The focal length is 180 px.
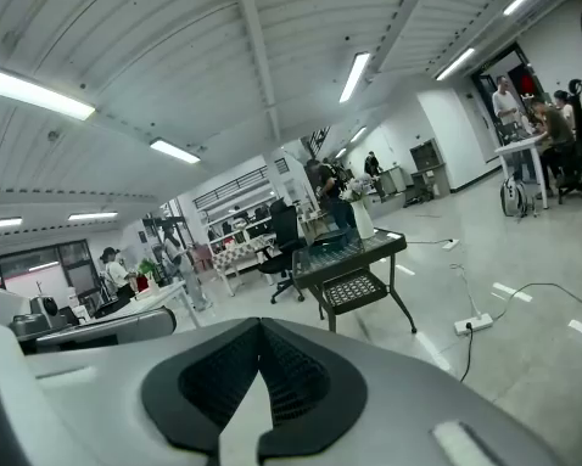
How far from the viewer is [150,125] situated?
1.94 metres

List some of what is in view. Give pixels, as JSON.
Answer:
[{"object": "table", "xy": [351, 252]}]

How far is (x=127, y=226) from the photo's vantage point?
442.4cm

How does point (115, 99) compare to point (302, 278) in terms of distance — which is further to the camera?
point (115, 99)

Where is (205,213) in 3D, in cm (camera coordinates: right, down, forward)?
(-212.3, -49.2, 423.6)

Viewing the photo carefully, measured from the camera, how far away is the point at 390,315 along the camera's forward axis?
1318mm

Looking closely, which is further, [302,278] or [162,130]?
[162,130]

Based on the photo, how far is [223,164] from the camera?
4.49 metres

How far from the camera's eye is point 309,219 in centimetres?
333.0

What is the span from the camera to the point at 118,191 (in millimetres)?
3008

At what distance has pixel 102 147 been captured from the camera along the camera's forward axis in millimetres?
1677

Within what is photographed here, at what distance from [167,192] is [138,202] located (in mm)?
880

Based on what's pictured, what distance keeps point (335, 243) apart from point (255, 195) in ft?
11.45

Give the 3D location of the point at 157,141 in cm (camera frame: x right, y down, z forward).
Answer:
(-173.2, -123.6, 190.3)

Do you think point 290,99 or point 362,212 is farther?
point 290,99

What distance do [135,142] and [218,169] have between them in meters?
2.51

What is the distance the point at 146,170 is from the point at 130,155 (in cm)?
78.9

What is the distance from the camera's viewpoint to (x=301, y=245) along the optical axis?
221.3 centimetres
